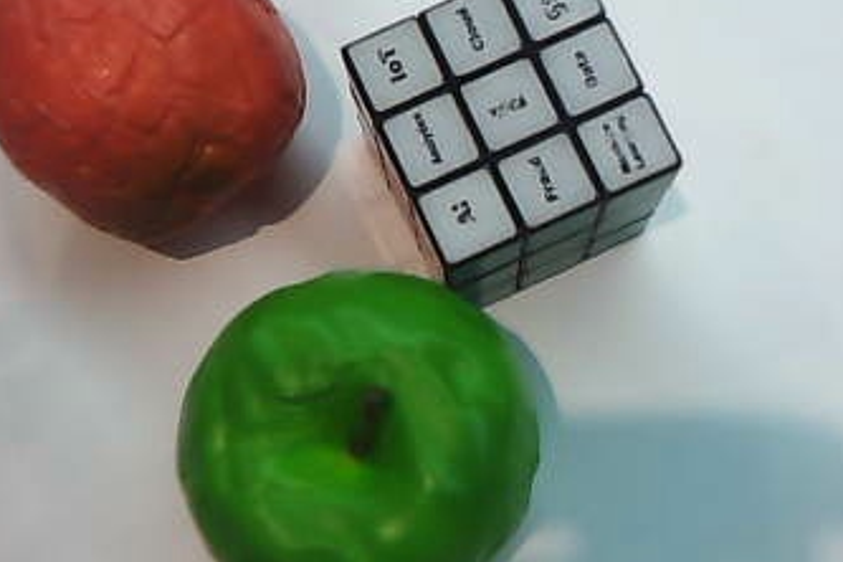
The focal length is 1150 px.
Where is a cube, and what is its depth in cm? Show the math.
Pixel: (510, 120)
Edges: (393, 190), (633, 70)
Size in pixels = √((633 − 393)² + (190 − 70)²) = 268 px
Real size ≈ 5.8 cm
Depth = focal length × real size / size in pixels = 1150 × 5.8 / 268 = 24.9 cm
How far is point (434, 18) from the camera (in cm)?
25.4
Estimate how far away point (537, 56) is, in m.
0.253
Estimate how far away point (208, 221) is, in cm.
30.8
